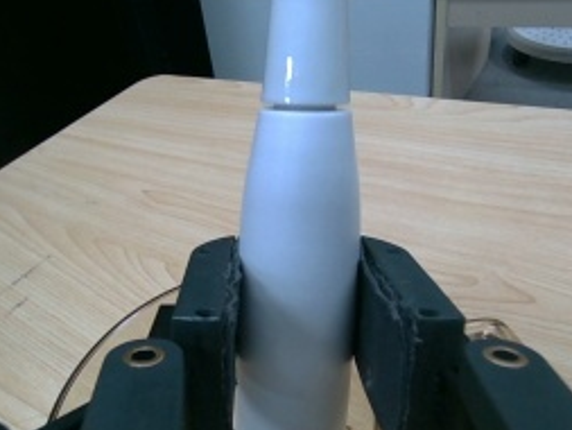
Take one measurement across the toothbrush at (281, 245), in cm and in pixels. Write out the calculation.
True size ≈ 2.2 cm
Opposite edges: (240, 244), (357, 249)
Apparent size = √((357 - 240)² + (249 - 244)²) = 117 px
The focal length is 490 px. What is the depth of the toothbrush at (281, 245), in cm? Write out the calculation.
Distance = focal length × true size / apparent size = 490 × 2.2 / 117 = 9.2 cm
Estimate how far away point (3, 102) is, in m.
1.137
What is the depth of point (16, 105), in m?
1.165
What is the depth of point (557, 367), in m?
0.196
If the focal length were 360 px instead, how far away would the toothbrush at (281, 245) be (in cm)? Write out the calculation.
Distance = focal length × true size / apparent size = 360 × 2.2 / 117 = 6.8 cm
